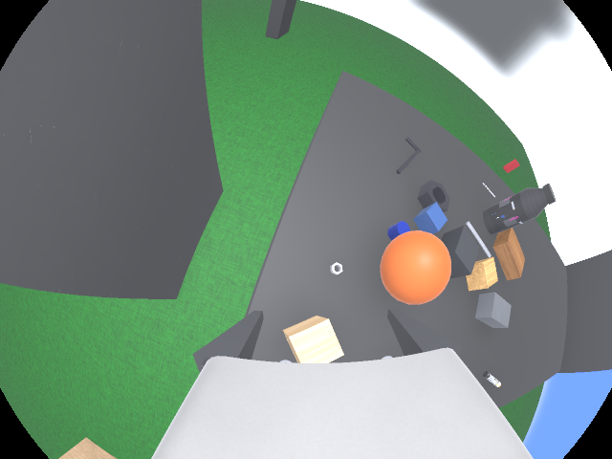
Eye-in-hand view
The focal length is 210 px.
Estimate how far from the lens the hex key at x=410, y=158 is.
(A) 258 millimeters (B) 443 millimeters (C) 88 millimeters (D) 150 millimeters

A

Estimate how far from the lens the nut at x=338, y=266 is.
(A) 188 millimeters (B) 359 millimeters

A

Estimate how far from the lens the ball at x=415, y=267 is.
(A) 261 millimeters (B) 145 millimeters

B

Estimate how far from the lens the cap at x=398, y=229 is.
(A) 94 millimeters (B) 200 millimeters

B

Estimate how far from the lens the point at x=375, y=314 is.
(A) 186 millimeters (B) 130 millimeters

A

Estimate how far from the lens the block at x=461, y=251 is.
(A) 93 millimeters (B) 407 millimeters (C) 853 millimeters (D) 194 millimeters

D

